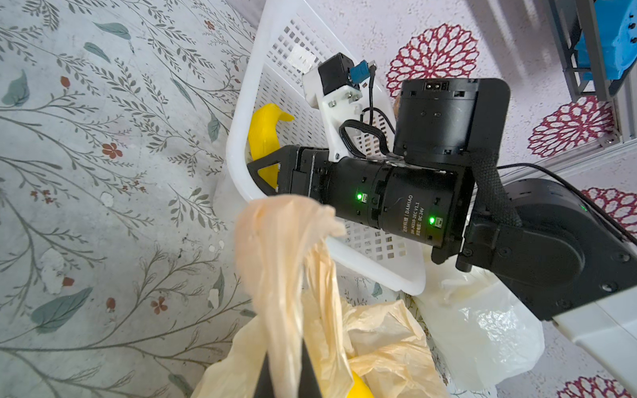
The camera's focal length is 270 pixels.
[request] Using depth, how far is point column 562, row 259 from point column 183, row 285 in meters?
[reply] approx. 0.249 meters
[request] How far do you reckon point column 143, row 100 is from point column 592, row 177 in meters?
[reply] approx. 0.990 meters
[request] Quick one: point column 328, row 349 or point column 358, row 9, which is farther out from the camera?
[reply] point column 358, row 9
